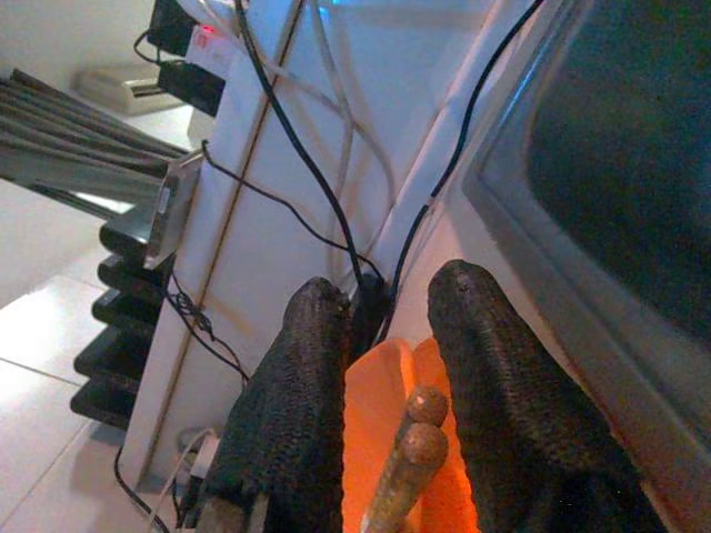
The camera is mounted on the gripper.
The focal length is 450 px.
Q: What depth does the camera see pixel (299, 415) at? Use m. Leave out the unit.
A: 0.063
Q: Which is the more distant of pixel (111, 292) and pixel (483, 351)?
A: pixel (111, 292)
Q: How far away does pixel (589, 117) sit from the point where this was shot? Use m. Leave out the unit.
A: 0.321
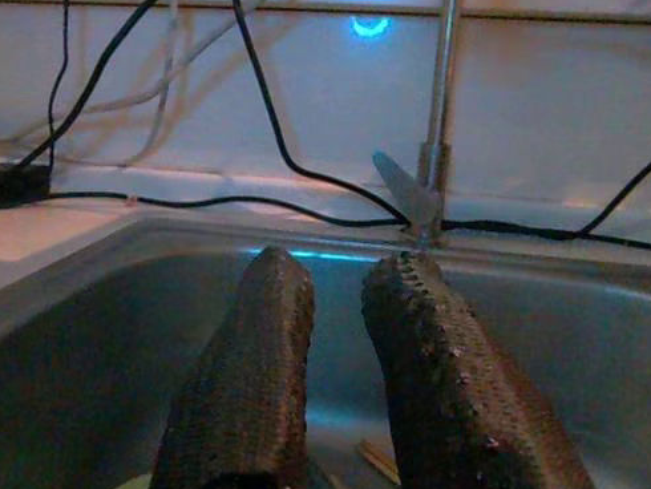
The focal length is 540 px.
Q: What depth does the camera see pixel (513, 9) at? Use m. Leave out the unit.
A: 0.434
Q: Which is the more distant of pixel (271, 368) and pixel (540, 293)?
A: pixel (540, 293)
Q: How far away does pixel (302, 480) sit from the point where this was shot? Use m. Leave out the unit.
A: 0.063
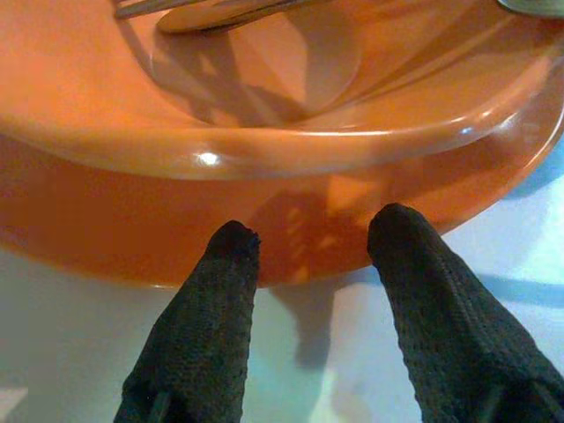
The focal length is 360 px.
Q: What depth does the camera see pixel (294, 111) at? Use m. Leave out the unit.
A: 0.140
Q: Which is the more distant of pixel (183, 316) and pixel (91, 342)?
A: pixel (91, 342)
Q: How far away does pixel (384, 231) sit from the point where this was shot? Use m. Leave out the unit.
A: 0.090
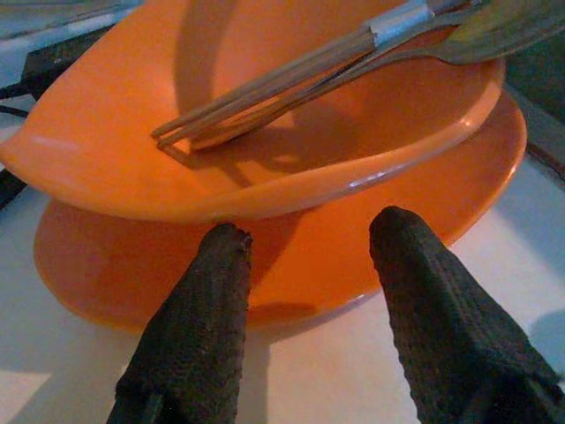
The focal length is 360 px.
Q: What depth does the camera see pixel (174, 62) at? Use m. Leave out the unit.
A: 0.197
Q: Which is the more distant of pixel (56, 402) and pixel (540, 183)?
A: pixel (540, 183)
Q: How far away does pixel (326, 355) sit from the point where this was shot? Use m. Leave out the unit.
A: 0.122
